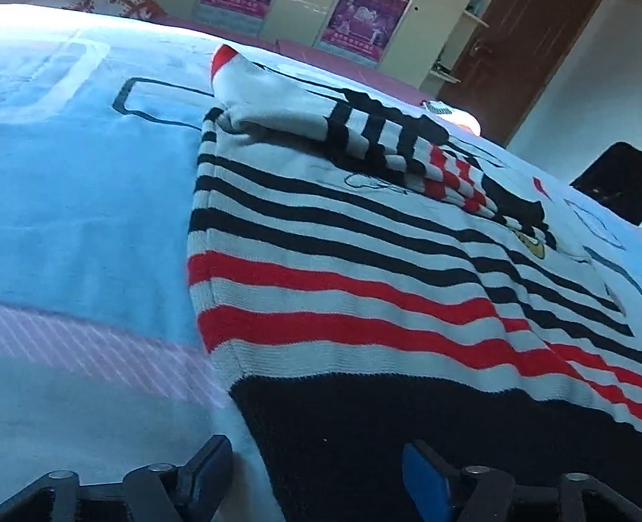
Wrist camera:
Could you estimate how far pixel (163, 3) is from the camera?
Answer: 227.7 centimeters or so.
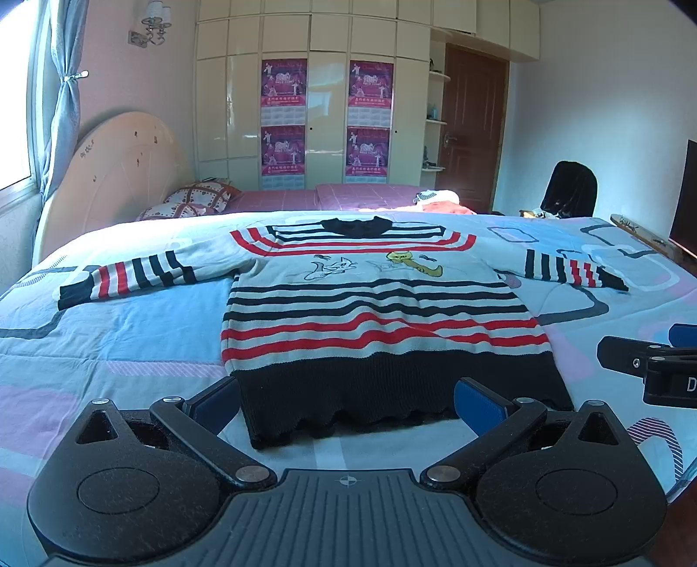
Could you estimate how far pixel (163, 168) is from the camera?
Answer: 175.2 centimeters or so.
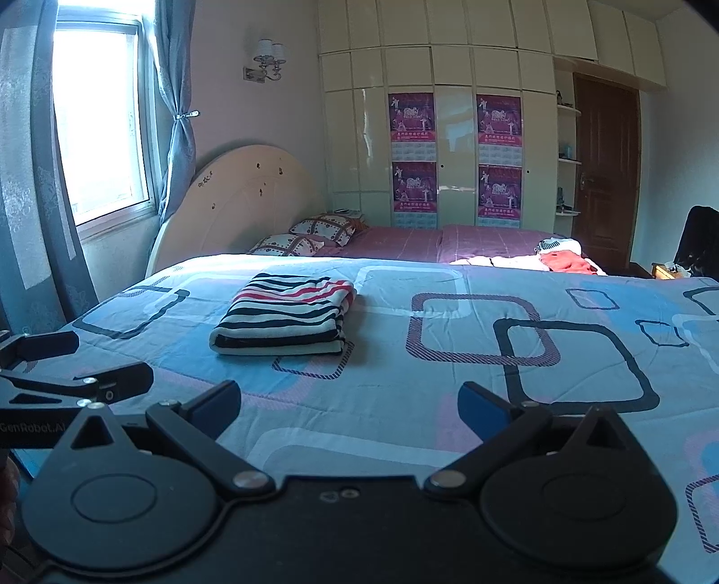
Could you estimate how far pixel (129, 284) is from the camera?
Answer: 115.1 centimeters or so.
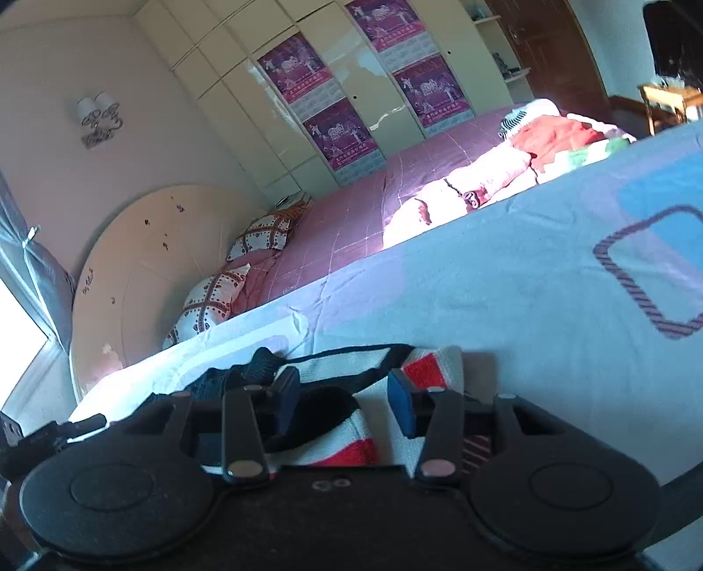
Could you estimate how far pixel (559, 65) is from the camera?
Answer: 184.1 centimeters or so.
